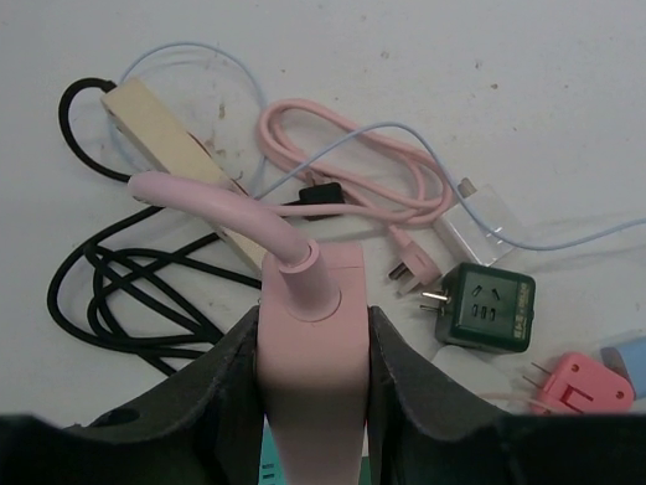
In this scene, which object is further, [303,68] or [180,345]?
[303,68]

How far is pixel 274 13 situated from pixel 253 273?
25.7cm

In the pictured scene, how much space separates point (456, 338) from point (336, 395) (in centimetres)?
23.9

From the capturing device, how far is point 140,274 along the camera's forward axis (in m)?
0.389

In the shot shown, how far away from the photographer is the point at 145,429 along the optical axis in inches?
2.65

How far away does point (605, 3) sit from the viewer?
47.4 cm

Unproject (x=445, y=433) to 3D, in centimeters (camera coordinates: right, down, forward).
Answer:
(1.5, 2.4, 6.0)

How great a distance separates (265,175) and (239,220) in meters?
0.329

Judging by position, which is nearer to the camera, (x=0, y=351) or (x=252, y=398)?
(x=252, y=398)

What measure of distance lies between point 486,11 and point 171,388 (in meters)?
0.497

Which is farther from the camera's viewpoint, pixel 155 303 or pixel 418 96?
pixel 418 96

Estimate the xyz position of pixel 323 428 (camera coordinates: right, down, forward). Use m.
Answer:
(0.000, 0.050, 0.131)

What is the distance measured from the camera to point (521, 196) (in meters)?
0.418

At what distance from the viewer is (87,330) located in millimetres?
383

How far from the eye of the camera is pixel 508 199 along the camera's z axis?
0.417 meters

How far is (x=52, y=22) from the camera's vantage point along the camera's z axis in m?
0.458

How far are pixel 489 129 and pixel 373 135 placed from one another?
0.109 meters

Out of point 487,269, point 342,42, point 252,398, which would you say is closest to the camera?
point 252,398

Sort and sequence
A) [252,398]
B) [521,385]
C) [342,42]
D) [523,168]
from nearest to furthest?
[252,398], [521,385], [523,168], [342,42]

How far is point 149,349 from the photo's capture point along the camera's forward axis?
14.73 inches

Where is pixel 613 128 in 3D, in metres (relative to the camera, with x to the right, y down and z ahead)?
(0.273, -0.107, 0.437)

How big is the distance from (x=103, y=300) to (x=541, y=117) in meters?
0.413

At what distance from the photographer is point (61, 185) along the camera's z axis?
0.416 metres
